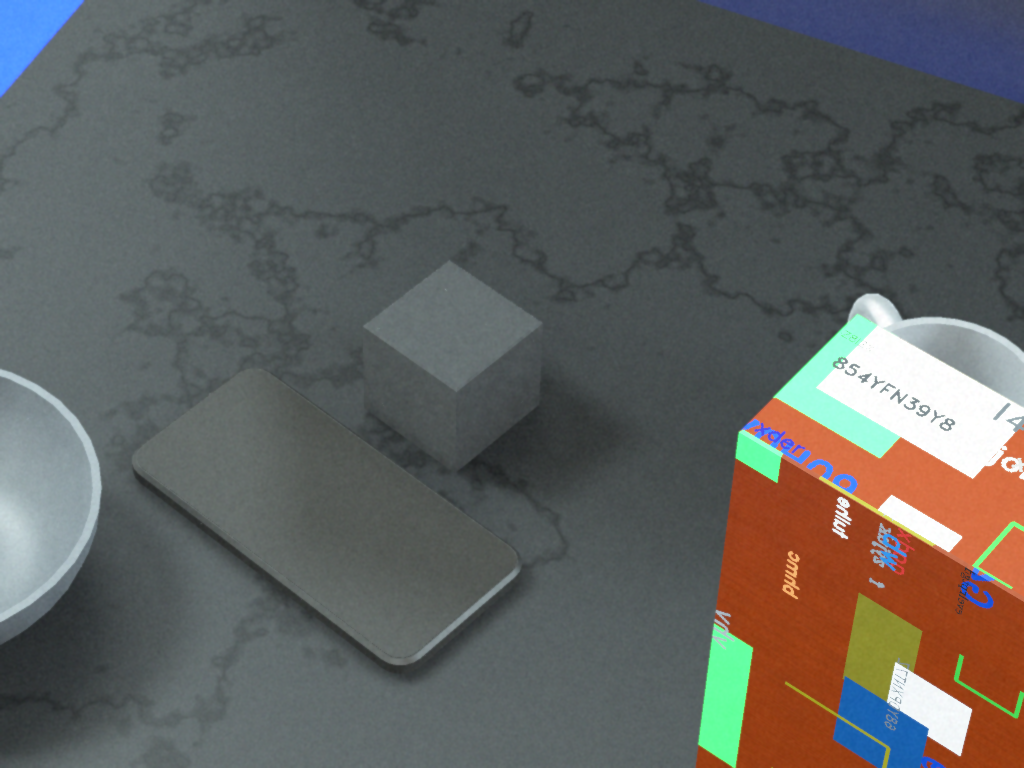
Of the spot at pixel (811, 587) and the block at (452, 365), the camera is farther from the block at (452, 365).
Of the spot at pixel (105, 165) and the spot at pixel (121, 707), the camera is farther from the spot at pixel (105, 165).
distance from the phone at (328, 519) to the block at (452, 365) is roughly 72 mm
